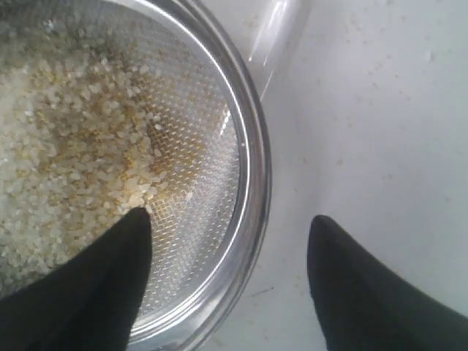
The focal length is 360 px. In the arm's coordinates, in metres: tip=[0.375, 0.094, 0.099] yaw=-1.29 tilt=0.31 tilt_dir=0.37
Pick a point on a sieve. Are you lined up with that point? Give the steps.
Sieve: pixel (210, 211)
Where the gripper would land: (233, 208)
Error right in the image ≈ -0.014 m
Error up in the image ≈ -0.002 m
Image right, in the arm's axes = (cos(yaw), sin(yaw)) = (cos(-1.29), sin(-1.29)) = (0.277, -0.961)
Image up, in the arm's axes = (-sin(yaw), cos(yaw)) = (0.961, 0.277)
Move = error right × image right + error up × image up = -0.014 × (0.277, -0.961) + (-0.002) × (0.961, 0.277) = (-0.006, 0.013) m
New position = tip + move = (0.375, 0.094) + (-0.006, 0.013) = (0.369, 0.107) m
Length of the move = √((-0.006)² + 0.013²) = 0.014 m
Lined up (within 0.02 m)? 0.014 < 0.02, so yes
